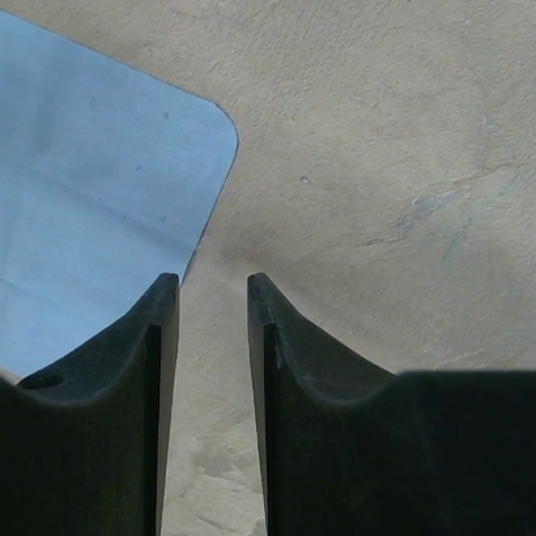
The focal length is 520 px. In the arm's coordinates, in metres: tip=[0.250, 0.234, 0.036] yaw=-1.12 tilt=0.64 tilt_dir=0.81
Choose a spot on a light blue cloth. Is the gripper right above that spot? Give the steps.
Light blue cloth: pixel (38, 177)
Going straight down, the gripper lands at: (232, 254)
Gap right in the picture ≈ -0.071 m
Gap up in the picture ≈ 0.024 m
Picture right, in the arm's axes = (cos(yaw), sin(yaw)) = (cos(-1.12), sin(-1.12)) = (0.436, -0.900)
Picture up, in the arm's axes = (-sin(yaw), cos(yaw)) = (0.900, 0.436)
Move = gap right × picture right + gap up × picture up = -0.071 × (0.436, -0.900) + 0.024 × (0.900, 0.436) = (-0.009, 0.074) m
New position = tip + move = (0.250, 0.234) + (-0.009, 0.074) = (0.241, 0.308) m
Distance to move = √((-0.009)² + 0.074²) = 0.075 m
Lined up (within 0.02 m)? 0.075 ≥ 0.02, so no
